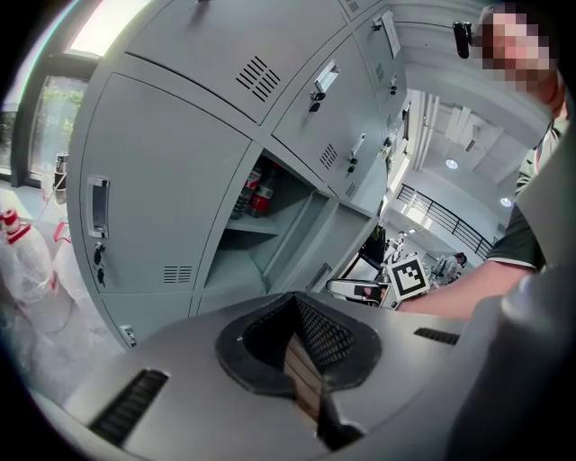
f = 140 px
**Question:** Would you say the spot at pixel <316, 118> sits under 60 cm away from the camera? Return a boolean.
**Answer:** True

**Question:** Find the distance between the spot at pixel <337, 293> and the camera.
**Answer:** 25.8 cm.

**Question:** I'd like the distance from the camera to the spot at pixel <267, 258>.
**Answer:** 56.6 cm.

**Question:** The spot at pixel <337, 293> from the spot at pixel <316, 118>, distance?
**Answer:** 41.1 cm.

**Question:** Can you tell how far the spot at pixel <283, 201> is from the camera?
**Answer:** 54.4 cm.

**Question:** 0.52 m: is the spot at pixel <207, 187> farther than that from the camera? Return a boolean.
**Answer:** False

